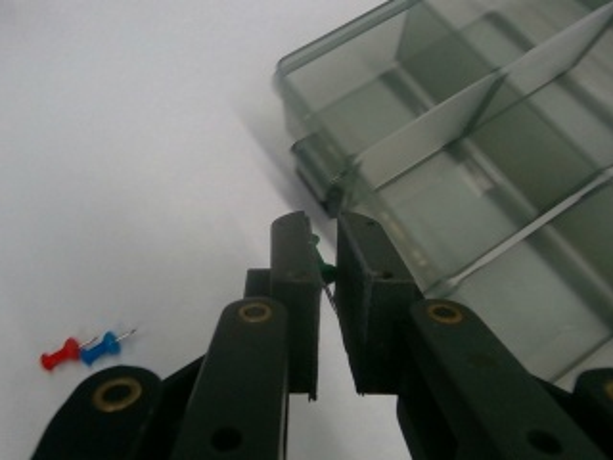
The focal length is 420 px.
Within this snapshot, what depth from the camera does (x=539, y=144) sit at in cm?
15.2

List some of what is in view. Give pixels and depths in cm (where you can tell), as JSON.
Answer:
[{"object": "clear box", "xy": [491, 163]}, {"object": "red pin", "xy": [60, 357], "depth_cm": 15.3}, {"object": "small green pin", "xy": [324, 267]}, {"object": "white table", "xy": [69, 144], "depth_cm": 18.8}, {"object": "blue pin", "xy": [104, 345], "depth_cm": 15.6}]

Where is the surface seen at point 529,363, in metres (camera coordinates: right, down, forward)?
(0.081, 0.048, 0.156)

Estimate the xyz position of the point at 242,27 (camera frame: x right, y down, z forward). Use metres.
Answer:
(-0.033, -0.103, 0.210)

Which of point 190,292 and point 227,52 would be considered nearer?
point 190,292

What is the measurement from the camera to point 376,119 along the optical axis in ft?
0.623

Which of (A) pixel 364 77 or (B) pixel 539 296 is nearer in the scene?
(B) pixel 539 296

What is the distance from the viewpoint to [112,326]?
0.160 m

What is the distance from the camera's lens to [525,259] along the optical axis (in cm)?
16.8

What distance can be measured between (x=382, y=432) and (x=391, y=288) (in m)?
0.095

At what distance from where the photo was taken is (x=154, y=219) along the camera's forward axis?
0.574ft

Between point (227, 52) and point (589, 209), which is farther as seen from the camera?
point (227, 52)

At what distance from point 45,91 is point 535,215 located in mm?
232

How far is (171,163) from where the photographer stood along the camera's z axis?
18.4cm

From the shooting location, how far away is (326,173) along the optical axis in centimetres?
14.7

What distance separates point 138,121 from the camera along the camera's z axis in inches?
7.55

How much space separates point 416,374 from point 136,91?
7.35 inches

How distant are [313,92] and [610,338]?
0.483 ft
